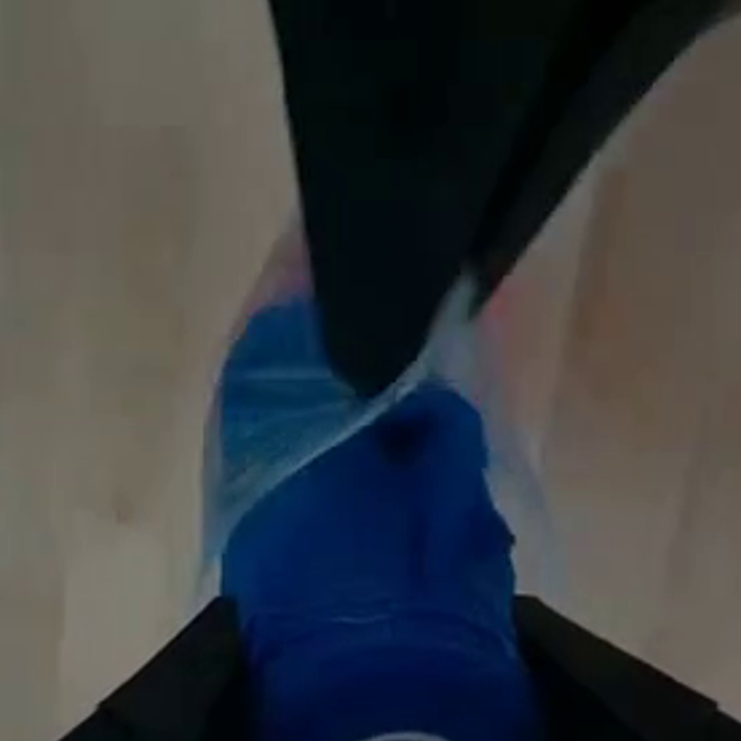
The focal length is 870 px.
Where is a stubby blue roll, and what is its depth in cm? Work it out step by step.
Location: (370, 573)
Edges: (253, 677), (517, 651)
Span in the image = sqrt((517 - 253)^2 + (677 - 651)^2) = 265 px
Physical span: about 2.6 cm
Distance from the camera = focal length * physical span / span in the image = 870 * 2.6 / 265 = 8.5 cm
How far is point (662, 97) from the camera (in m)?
0.24
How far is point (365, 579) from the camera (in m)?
0.09
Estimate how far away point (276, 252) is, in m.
0.29
